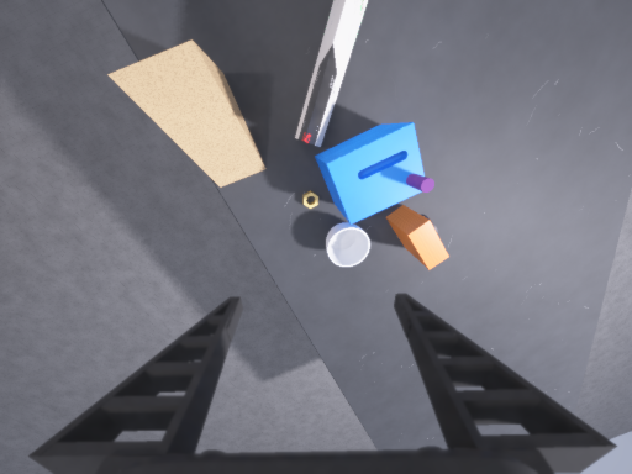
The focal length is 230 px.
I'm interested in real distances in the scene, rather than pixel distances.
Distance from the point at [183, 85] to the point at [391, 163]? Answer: Approximately 0.195 m.
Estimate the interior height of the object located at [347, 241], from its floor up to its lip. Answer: Approximately 0.034 m.
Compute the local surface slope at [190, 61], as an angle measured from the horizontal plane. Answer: Approximately 43°.
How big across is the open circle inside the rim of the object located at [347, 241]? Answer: Approximately 0.054 m.
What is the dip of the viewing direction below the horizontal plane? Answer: Approximately 64°.
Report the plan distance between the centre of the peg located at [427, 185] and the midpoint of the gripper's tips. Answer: Approximately 0.125 m.
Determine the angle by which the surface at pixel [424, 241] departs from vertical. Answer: Approximately 90°.
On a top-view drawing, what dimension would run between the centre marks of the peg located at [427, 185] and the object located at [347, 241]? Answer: Approximately 0.108 m.
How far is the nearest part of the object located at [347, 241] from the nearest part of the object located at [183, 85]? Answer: Approximately 0.116 m.
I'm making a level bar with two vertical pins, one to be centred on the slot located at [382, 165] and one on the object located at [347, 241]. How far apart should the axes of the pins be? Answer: Approximately 0.112 m.
